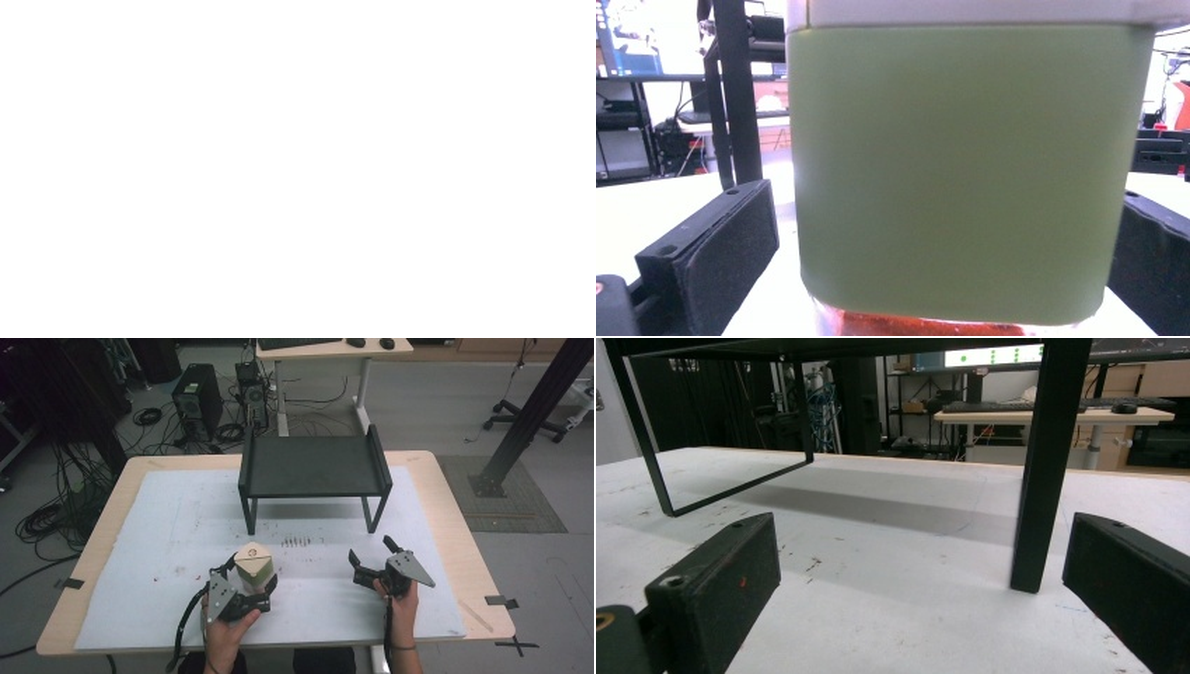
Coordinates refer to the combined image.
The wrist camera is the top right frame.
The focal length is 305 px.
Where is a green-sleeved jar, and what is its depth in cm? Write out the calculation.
Pixel: (956, 174)
Edges: (794, 162), (1130, 162)
Size in the image = 1130 - 794 = 336 px
Real size ≈ 4.7 cm
Distance = focal length × real size / size in the image = 305 × 4.7 / 336 = 4.3 cm
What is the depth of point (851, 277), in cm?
4.6
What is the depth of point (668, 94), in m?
2.540
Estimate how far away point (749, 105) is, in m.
0.167
